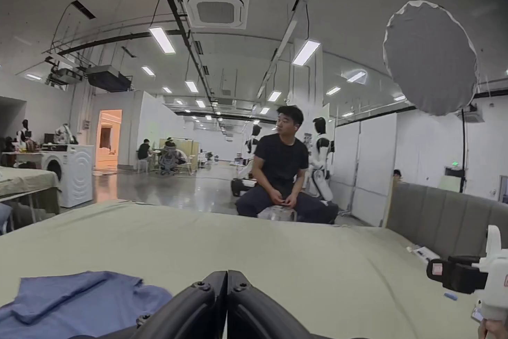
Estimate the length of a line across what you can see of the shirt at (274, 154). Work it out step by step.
Real size ≈ 42.7 cm
Endpoints: (258, 142), (297, 172)
Apparent size = √((297 − 258)² + (172 − 142)²) = 49 px
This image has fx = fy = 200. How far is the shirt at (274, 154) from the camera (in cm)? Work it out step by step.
Distance from the camera = focal length × real size / apparent size = 200 × 42.7 / 49 = 174.3 cm
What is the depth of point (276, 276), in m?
0.549
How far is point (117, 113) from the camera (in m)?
6.288
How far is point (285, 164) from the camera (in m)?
1.618
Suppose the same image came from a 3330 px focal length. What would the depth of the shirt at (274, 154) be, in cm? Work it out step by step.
Distance from the camera = focal length × real size / apparent size = 3330 × 42.7 / 49 = 2901.9 cm
